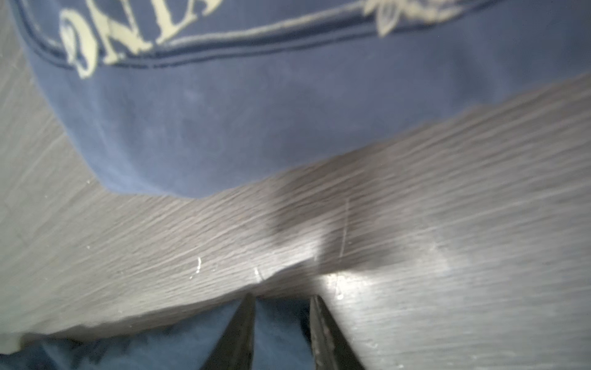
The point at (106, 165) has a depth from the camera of 0.08 m.
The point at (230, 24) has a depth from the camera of 0.06 m.
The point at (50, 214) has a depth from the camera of 0.16 m.
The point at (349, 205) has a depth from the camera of 0.09 m.
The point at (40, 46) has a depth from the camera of 0.07 m.
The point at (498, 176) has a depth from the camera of 0.07 m.
